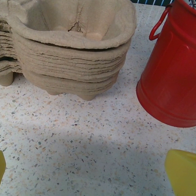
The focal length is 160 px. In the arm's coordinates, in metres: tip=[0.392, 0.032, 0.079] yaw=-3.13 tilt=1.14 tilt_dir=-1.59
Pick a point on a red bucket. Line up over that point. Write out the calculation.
Red bucket: pixel (177, 76)
Spot straight below the gripper: (79, 184)
Gap right in the image: about 0.084 m
Gap up in the image: about 0.073 m
Image right, in the arm's axes = (cos(yaw), sin(yaw)) = (cos(-3.13), sin(-3.13)) = (-1.000, -0.012)
Image up, in the arm's axes = (-sin(yaw), cos(yaw)) = (0.012, -1.000)
Move = gap right * image right + gap up * image up = 0.084 * (-1.000, -0.012) + 0.073 * (0.012, -1.000) = (-0.083, -0.074) m
Target = tip + move = (0.392, 0.032) + (-0.083, -0.074) = (0.309, -0.042) m
Length of the move = sqrt((-0.083)^2 + (-0.074)^2) = 0.111 m
Already lined up (within 0.02 m)? 0.111 >= 0.02, so no
